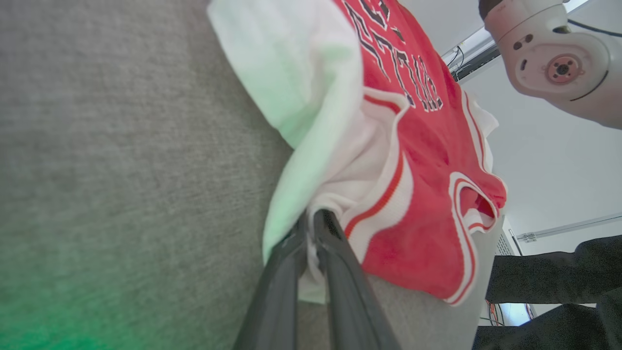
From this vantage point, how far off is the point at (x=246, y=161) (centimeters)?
8.4 centimeters from the camera.

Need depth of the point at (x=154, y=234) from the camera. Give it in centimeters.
Approximately 6.1 centimeters.

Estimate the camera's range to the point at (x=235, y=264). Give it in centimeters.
It's roughly 7.1 centimeters from the lens.

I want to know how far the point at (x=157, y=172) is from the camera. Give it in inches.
The point at (x=157, y=172) sits about 2.6 inches away.

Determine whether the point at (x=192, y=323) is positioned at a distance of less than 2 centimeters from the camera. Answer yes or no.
No.

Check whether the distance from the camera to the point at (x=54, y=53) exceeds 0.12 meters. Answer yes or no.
No.

